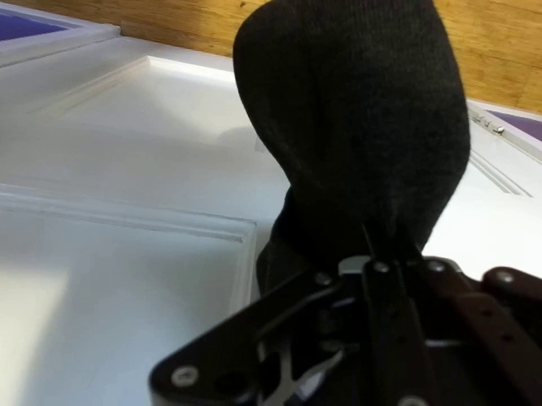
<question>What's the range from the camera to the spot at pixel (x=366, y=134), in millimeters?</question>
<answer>About 144 millimeters from the camera.</answer>
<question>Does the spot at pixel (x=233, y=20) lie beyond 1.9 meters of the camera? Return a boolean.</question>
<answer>false</answer>
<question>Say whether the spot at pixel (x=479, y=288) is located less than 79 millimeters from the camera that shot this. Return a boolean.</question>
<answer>false</answer>
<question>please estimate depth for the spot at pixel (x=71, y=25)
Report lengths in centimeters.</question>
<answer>Approximately 112.7 centimeters.</answer>
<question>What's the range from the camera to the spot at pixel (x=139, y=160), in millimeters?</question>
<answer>About 464 millimeters.</answer>
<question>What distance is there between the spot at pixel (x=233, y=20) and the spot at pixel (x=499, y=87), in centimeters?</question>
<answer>Just about 83.2 centimeters.</answer>
